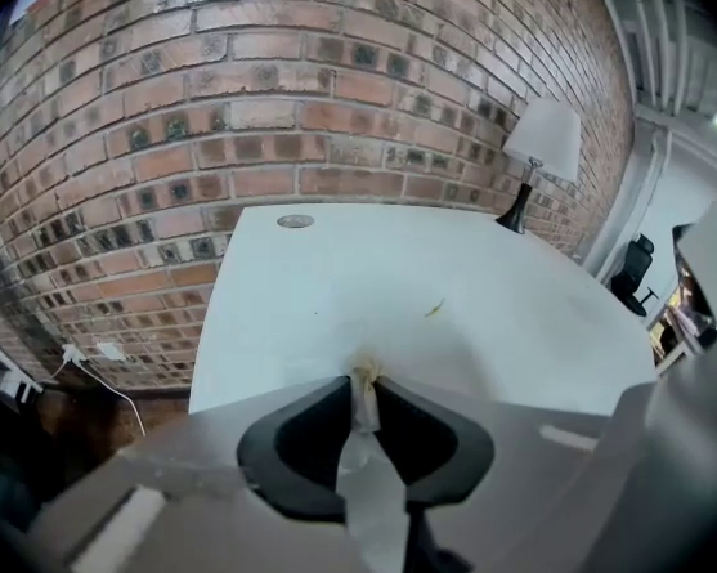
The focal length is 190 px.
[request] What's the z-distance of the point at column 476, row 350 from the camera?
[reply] In this image, the depth of the point at column 476, row 350 is roughly 14.5 centimeters.
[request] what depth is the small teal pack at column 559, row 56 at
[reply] There isn't a small teal pack in this view.
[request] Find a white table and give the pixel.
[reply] column 452, row 304
